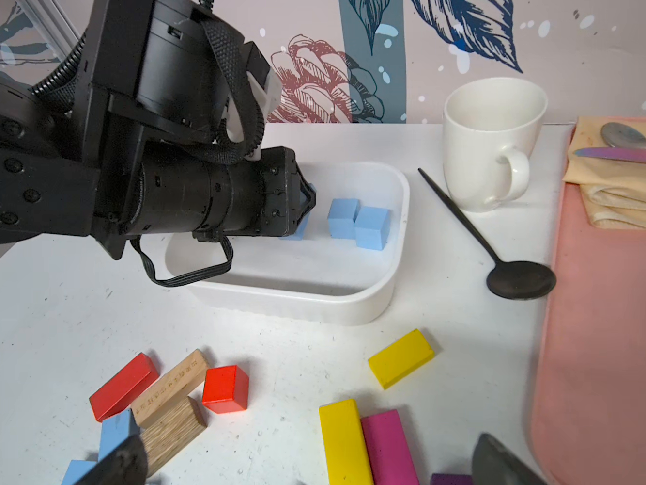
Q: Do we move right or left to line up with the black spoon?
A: right
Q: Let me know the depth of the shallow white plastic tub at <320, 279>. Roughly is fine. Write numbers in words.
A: thirty-five centimetres
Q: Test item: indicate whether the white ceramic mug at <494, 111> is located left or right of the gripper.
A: right
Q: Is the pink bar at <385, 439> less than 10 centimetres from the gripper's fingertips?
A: nope
